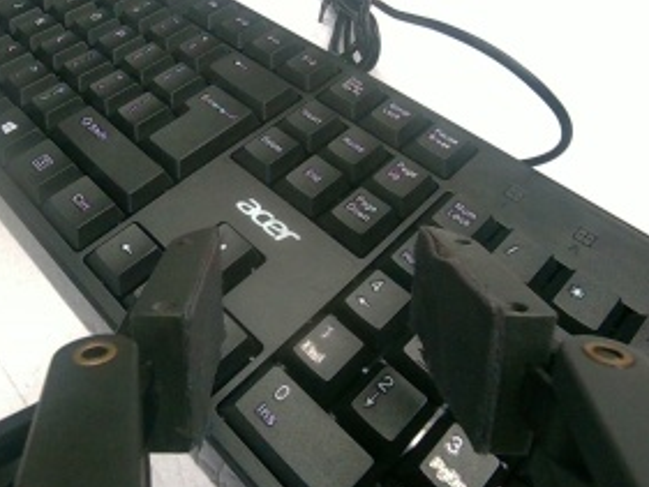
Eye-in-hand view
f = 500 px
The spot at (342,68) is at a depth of 19 cm.
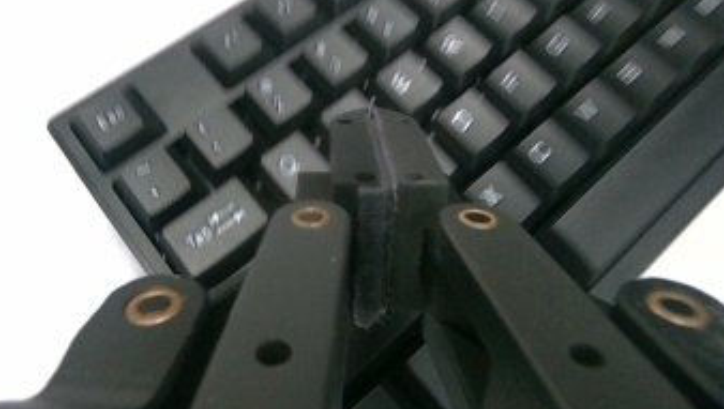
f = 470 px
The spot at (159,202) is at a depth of 11 cm.
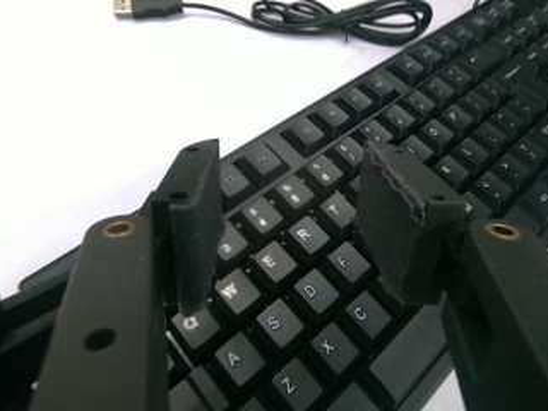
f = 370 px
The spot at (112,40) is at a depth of 24 cm.
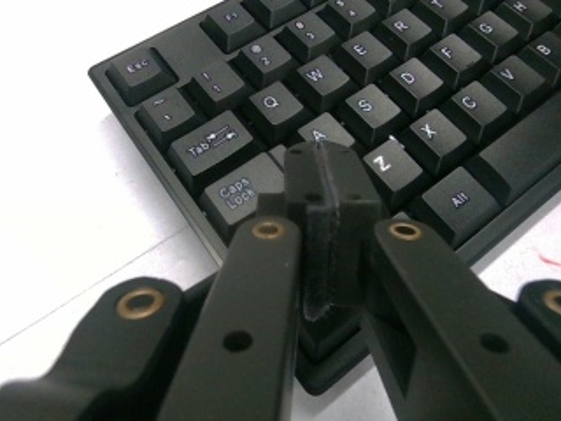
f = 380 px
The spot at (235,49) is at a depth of 13 cm.
